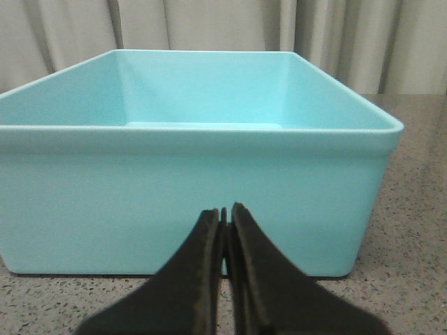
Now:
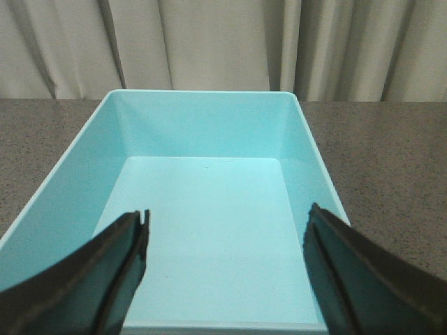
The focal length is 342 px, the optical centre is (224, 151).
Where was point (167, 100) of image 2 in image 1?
[168, 59]
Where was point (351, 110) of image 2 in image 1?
hidden
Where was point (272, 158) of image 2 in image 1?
[275, 124]
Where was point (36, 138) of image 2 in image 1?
hidden
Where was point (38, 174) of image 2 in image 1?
hidden
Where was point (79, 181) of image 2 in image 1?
[77, 107]
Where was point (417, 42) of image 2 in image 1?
[409, 34]
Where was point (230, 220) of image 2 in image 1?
hidden
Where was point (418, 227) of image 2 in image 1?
[429, 168]
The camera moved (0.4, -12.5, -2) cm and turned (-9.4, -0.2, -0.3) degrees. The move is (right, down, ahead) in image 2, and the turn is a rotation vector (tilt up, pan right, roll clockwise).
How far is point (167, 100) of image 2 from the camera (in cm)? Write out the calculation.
Same point in image 1: (168, 59)
Lens distortion: small
Without the rotation = (168, 59) rotated by (9.4, 0.2, 0.3) degrees = (167, -5)
Shift in y = -5 - 100 = -105 px
Pixels from centre = -5 - 151 = -156 px
Depth = (focal length × move down - pixels from centre × move ahead) / shift = (342 × (-12.5) - (-156) × (-2)) / (-105) = (-4275 - 312) / (-105) = -4587 / (-105) = 43.7 cm
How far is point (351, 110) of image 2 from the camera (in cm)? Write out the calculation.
Same point in image 1: hidden, so can't triangulate
Estimated depth ≈ 63.3 cm
